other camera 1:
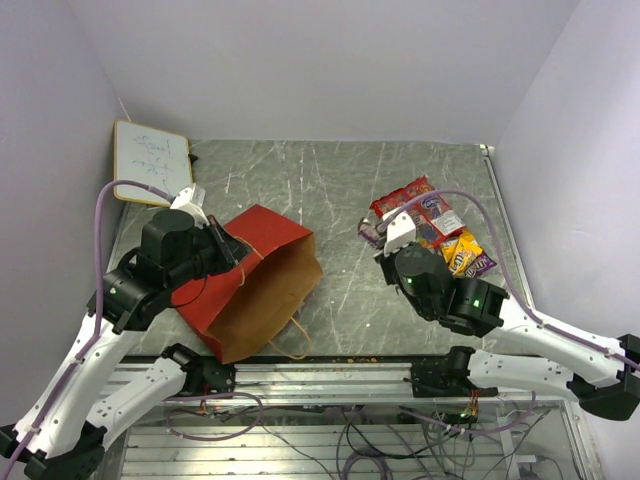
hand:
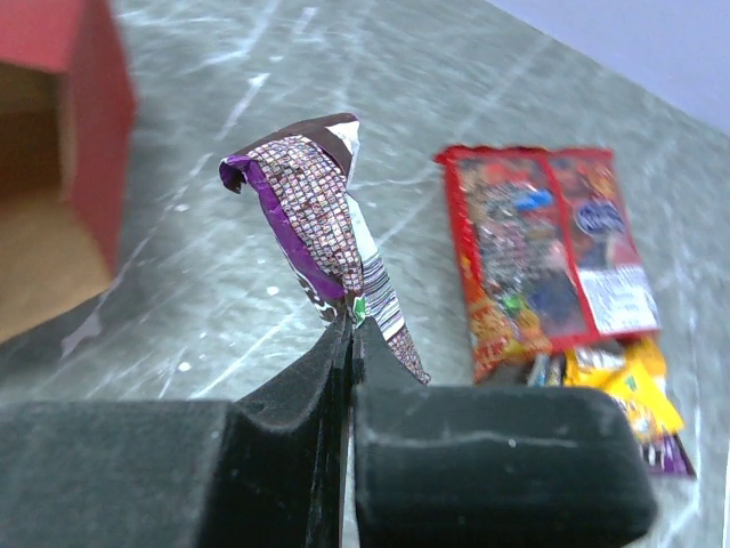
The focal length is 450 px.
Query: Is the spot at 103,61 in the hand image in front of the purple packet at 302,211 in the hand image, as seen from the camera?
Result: no
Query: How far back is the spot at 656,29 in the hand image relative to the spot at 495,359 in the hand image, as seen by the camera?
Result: 15.7 cm
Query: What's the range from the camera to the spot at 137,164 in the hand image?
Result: 40.7 cm
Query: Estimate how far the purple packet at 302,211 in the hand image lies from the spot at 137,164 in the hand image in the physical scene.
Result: 35.0 cm
